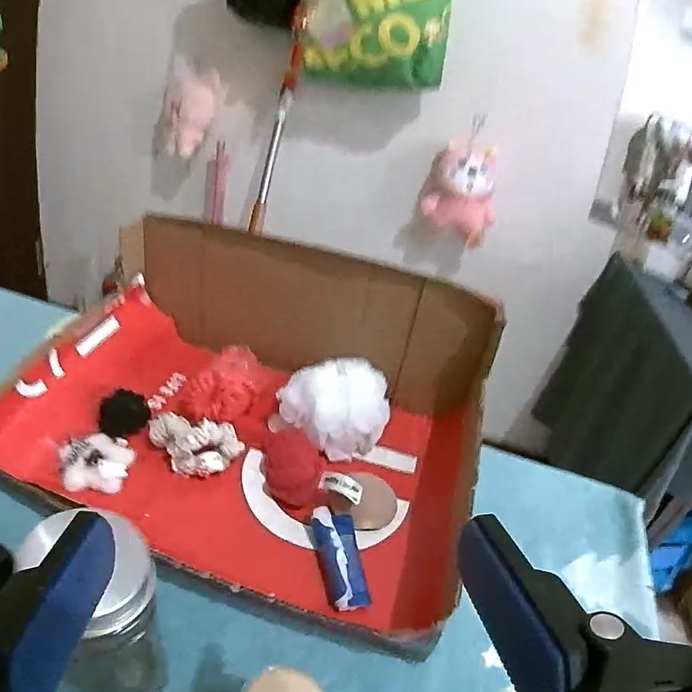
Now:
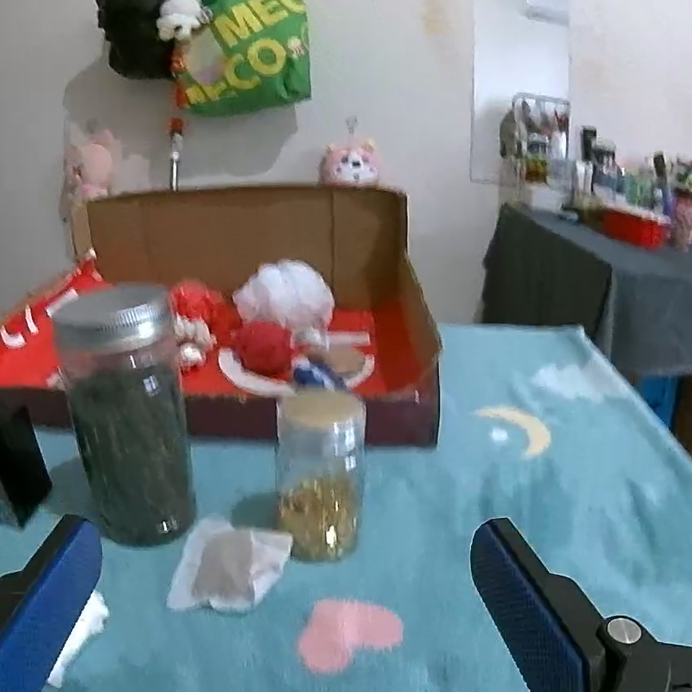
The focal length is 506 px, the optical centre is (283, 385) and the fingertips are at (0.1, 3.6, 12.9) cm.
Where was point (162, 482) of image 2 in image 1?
[132, 664]
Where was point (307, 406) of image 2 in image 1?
out of view
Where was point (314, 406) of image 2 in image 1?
out of view
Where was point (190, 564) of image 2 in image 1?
out of view
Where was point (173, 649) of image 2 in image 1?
out of view
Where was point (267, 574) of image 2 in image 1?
out of view
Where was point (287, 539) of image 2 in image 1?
out of view
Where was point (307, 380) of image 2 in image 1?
[323, 541]
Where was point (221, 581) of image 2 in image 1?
out of view
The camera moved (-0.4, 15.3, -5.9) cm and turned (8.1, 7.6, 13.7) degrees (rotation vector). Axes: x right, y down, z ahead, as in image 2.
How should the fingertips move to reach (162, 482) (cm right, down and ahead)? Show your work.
In image 1: (132, 664)
Lens distortion: too large to triangulate
Estimated depth ≈ 24.1 cm
Right of the camera ≈ -5.9 cm
Down from the camera ≈ 4.8 cm
From the fingertips = (right, down, depth) − fingertips = (-5.9, 4.8, 24.1) − (0.1, 3.6, 12.9) = (-6.0, 1.2, 11.2) cm
Between the fingers? no
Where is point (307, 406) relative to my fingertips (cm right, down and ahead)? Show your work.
In image 1: out of view, so can't triangulate
Estimated depth ≈ 22.7 cm
Right of the camera = (x − centre x) × depth ÷ focal length = (307 − 283) × 22.7 ÷ 506 = 1.1 cm
Down from the camera = (y − centre y) × depth ÷ focal length = (406 − 385) × 22.7 ÷ 506 = 0.9 cm
From the fingertips = (right, down, depth) − fingertips = (1.1, 0.9, 22.7) − (0.1, 3.6, 12.9) = (1.0, -2.7, 9.8) cm
Between the fingers? no
